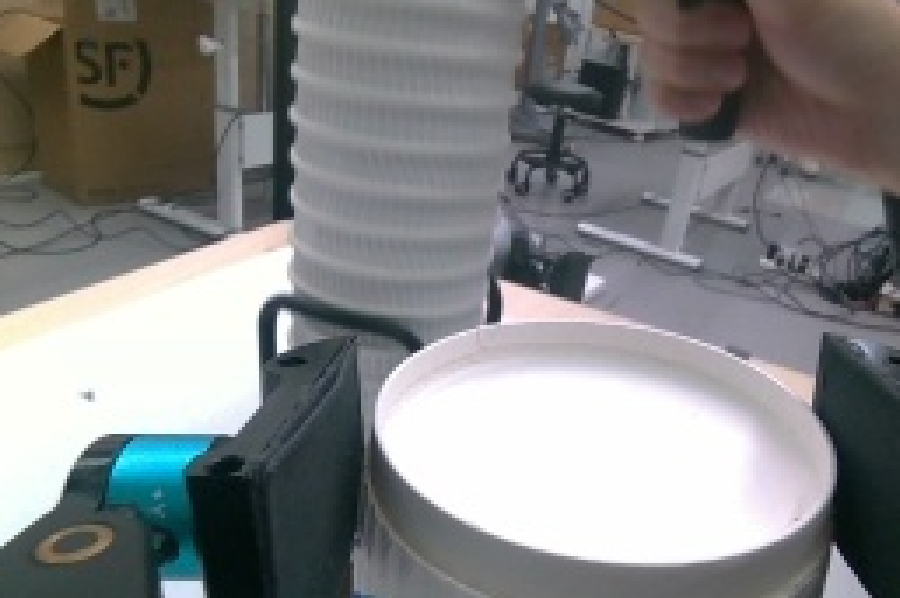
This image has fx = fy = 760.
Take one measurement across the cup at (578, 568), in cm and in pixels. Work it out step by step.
True size ≈ 5.3 cm
Endpoints: (359, 549), (822, 591)
Size in the image = sqrt((822 - 359)^2 + (591 - 549)^2) = 465 px
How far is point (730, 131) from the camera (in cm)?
31.8
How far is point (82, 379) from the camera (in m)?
0.434
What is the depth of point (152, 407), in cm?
42.0
